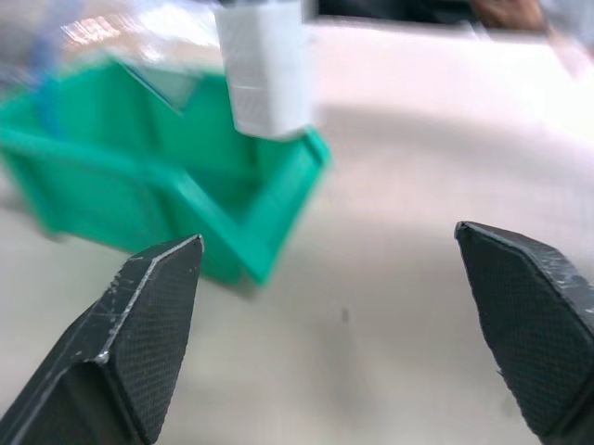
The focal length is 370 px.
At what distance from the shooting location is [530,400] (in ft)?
0.23

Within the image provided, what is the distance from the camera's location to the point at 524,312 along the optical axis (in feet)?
0.23

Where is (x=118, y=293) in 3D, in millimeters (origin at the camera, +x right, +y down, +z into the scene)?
(-32, 13, 66)

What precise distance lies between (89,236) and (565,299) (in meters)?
0.26

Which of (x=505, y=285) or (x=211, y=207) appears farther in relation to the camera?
(x=211, y=207)

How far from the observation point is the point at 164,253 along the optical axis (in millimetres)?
79

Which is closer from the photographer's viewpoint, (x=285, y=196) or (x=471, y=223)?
(x=471, y=223)

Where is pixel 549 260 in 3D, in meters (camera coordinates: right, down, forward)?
(0.049, 0.007, 0.070)

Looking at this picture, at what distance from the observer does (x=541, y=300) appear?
6.7 centimetres

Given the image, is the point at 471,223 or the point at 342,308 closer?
the point at 471,223

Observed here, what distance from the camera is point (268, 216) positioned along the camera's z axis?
0.22 m

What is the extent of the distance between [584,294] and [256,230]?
0.16 metres

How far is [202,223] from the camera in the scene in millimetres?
174

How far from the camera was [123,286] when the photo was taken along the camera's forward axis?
0.221ft

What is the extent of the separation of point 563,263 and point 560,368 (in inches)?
0.78

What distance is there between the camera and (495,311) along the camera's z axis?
0.08 meters

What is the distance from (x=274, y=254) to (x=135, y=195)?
8.1 centimetres
